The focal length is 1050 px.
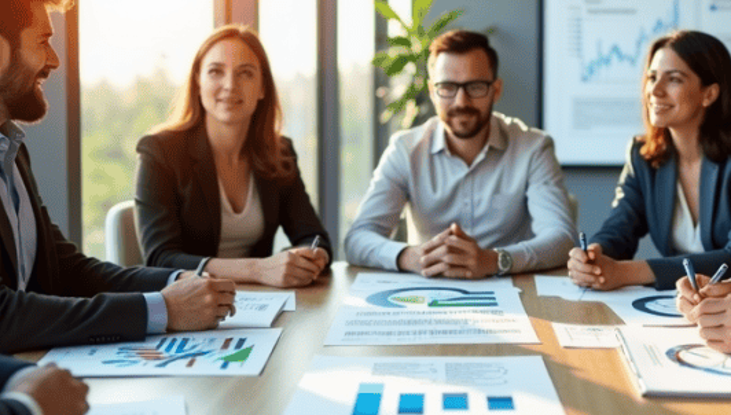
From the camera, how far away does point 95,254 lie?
3.67m

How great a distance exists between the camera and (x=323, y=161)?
634 centimetres

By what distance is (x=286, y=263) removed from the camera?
2.60 meters

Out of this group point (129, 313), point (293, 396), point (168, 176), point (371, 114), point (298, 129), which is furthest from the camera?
point (371, 114)

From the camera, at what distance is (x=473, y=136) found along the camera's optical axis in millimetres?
3526

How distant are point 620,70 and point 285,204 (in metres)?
3.70

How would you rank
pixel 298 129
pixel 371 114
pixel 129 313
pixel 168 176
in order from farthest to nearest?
pixel 371 114, pixel 298 129, pixel 168 176, pixel 129 313

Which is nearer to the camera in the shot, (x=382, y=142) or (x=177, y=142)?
(x=177, y=142)

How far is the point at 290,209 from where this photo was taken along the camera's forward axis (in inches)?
133

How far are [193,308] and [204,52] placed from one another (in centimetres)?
148

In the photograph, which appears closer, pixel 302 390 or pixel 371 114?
pixel 302 390

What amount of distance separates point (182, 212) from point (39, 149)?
44 centimetres

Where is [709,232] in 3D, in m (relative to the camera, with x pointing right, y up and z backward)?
(1.04, -0.08, -3.13)

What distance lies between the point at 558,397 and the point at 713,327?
434 millimetres

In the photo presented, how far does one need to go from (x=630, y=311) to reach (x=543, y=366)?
1.92 feet

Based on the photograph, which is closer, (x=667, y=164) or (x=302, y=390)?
(x=302, y=390)

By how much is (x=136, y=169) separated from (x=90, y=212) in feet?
1.29

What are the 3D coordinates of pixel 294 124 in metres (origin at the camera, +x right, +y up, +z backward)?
(-0.38, 0.45, -5.74)

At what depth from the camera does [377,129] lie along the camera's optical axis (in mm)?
8026

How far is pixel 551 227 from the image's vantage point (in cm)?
321

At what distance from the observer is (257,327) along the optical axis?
6.85 ft

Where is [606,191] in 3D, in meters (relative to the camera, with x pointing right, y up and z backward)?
(1.54, 0.10, -6.61)

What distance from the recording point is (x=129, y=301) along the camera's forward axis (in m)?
1.97
